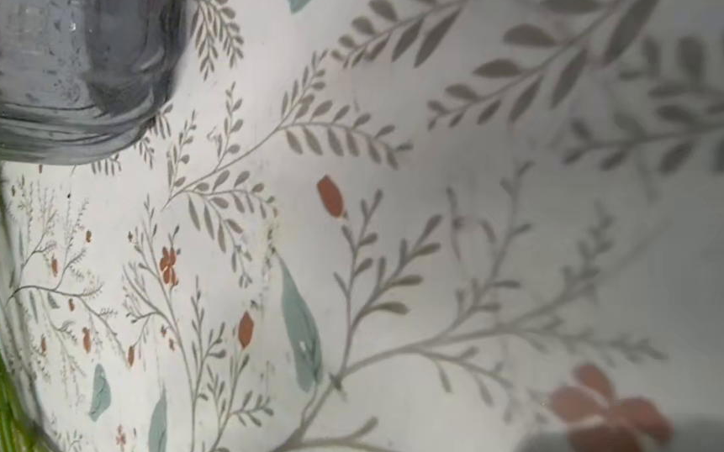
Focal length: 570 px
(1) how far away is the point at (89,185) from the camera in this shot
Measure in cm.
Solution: 23.6 cm
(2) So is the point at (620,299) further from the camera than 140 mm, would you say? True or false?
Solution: false
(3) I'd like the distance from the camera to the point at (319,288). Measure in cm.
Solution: 13.5 cm
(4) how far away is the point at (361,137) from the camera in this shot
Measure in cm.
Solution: 12.2 cm
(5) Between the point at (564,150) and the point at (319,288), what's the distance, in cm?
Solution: 6.3 cm
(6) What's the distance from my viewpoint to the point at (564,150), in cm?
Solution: 9.4 cm
